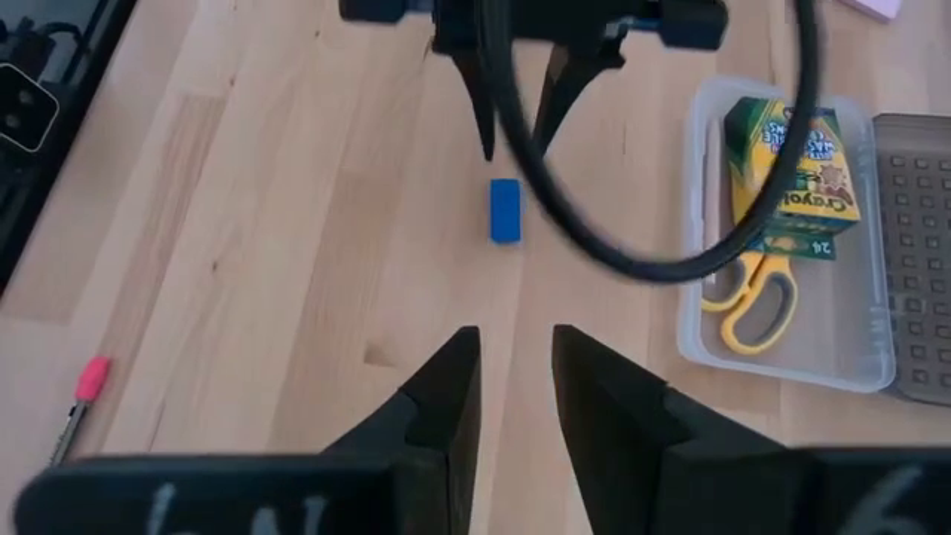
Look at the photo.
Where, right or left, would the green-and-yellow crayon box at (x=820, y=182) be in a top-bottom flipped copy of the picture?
Right.
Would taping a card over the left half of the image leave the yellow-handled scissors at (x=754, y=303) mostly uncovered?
Yes.
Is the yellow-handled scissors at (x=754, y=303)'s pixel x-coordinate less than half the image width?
No.
